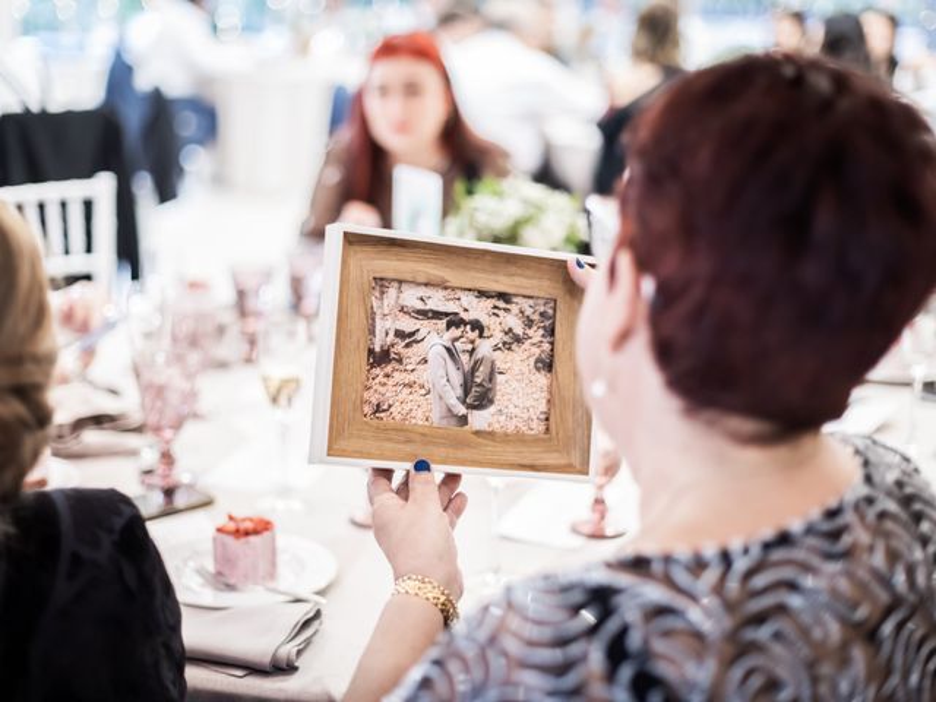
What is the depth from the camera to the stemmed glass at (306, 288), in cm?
264.3
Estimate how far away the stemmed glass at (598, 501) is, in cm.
173.4
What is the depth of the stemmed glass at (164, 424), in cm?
183.3
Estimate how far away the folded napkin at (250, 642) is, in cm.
137.1
